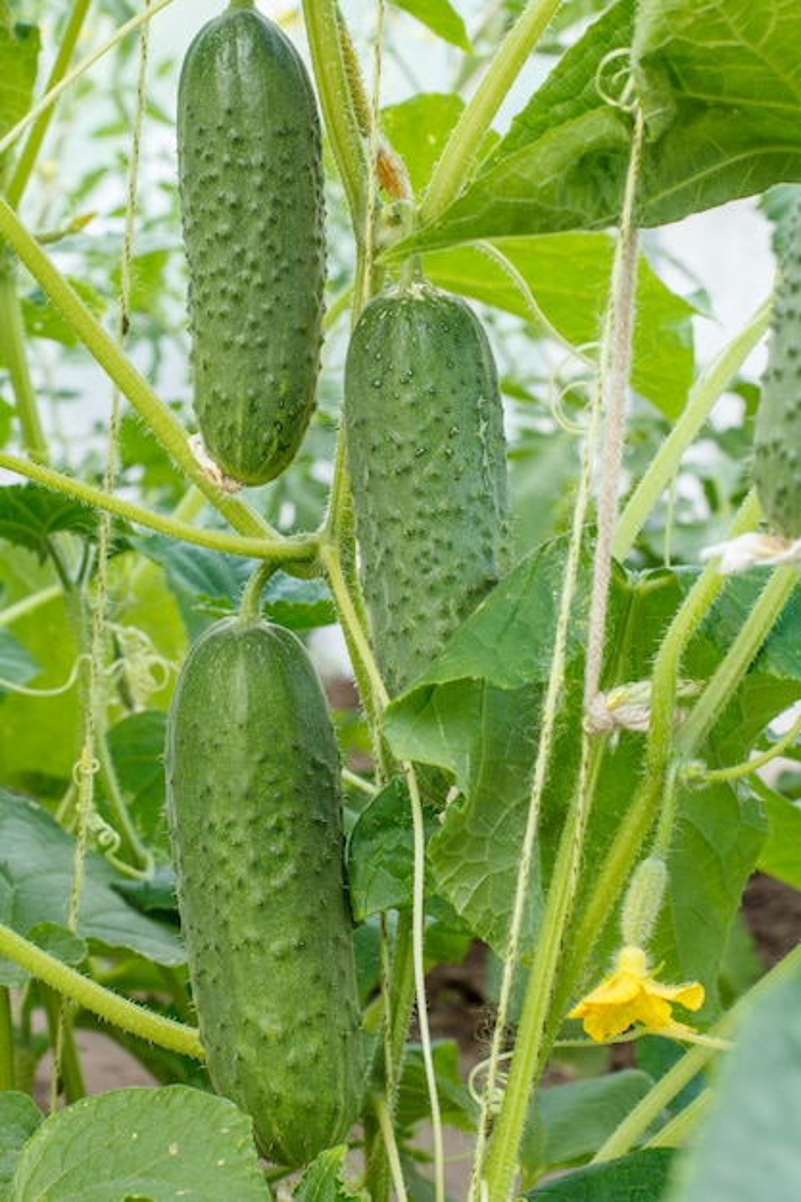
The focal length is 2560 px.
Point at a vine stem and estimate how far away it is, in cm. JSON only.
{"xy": [688, 427], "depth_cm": 65.6}
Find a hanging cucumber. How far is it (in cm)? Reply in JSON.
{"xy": [266, 886], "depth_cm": 62.9}
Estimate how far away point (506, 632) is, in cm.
59.6
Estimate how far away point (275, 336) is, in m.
0.631
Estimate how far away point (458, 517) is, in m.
0.617
